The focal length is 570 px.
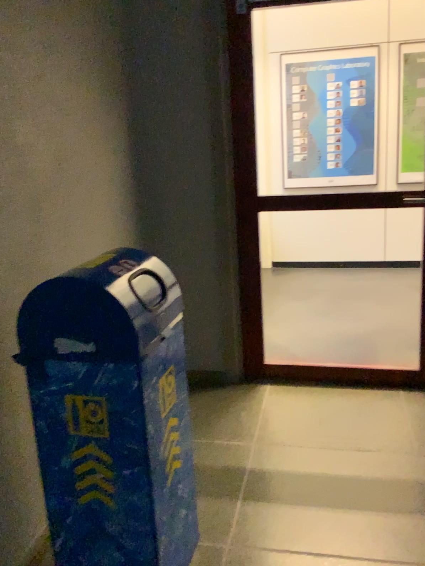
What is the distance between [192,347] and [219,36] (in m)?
1.73

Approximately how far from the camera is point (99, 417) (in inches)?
64.0

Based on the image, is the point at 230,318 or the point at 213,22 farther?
the point at 230,318

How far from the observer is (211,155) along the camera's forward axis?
119 inches

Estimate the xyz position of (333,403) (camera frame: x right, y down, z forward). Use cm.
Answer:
(65, 65, 306)

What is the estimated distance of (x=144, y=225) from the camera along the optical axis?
127 inches

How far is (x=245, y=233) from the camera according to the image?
10.2ft

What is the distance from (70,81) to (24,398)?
1284mm

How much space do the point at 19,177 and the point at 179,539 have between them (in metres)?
1.35

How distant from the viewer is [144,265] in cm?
174

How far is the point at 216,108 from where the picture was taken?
116 inches

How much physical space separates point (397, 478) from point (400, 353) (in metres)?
1.44

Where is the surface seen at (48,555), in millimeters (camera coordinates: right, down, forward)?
(-575, 955, 2031)

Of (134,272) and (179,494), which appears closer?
(134,272)

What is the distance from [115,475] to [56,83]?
4.88 ft

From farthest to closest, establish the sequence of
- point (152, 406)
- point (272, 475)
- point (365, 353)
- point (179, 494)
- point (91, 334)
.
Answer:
point (365, 353)
point (272, 475)
point (179, 494)
point (152, 406)
point (91, 334)

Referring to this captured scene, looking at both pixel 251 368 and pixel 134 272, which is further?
pixel 251 368

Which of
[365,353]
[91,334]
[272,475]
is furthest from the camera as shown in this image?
[365,353]

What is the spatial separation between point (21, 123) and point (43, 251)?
18.7 inches

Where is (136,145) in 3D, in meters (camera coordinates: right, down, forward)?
(-0.42, -0.76, 3.09)

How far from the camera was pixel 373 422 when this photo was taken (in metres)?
2.85

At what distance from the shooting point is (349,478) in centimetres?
241

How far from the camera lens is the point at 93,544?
5.75 feet
